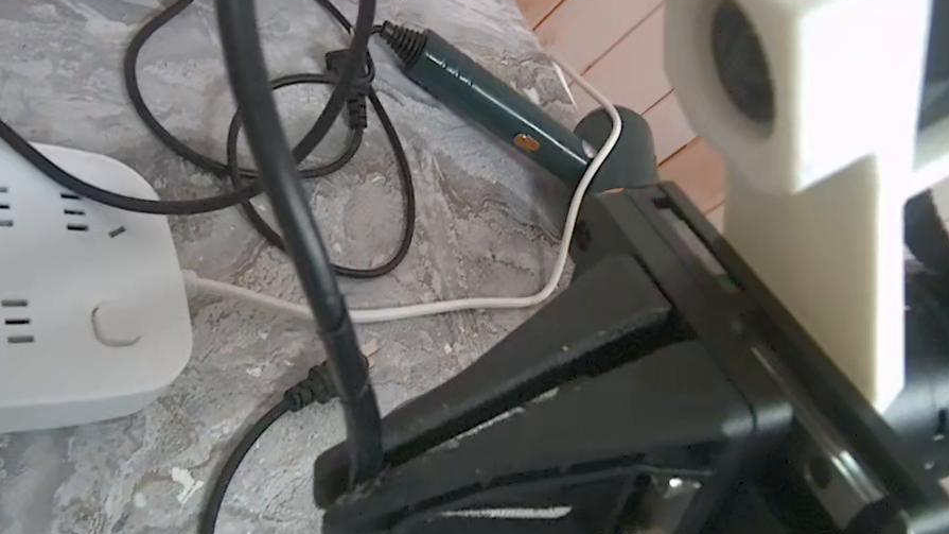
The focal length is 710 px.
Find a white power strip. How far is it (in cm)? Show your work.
Location: (24, 312)
Endpoints: (6, 147), (36, 428)
Span in the image = sqrt((36 - 6)^2 + (428 - 147)^2) = 283 px
Actual span ≈ 9.7 cm
Depth = focal length * actual span / span in the image = 710 * 9.7 / 283 = 24.3 cm
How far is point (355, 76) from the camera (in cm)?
42.7
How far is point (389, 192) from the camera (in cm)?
44.4
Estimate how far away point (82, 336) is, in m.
0.250
